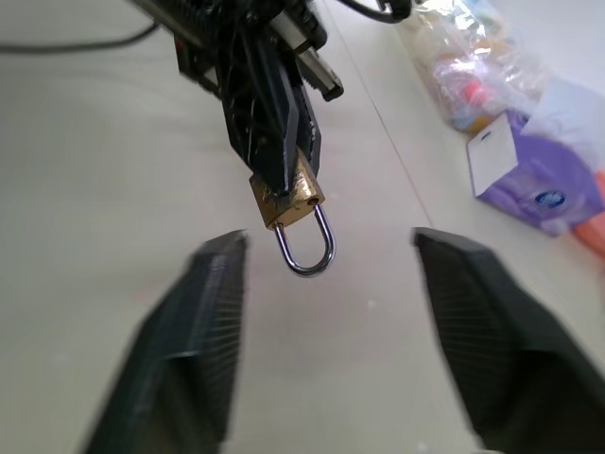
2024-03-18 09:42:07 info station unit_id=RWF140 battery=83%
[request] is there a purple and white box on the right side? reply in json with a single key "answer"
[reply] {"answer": "yes"}
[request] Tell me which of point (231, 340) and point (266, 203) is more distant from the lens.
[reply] point (266, 203)
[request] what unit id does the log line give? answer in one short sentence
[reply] the unit id in the log line is RWF140.
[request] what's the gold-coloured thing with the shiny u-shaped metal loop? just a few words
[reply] a brass padlock
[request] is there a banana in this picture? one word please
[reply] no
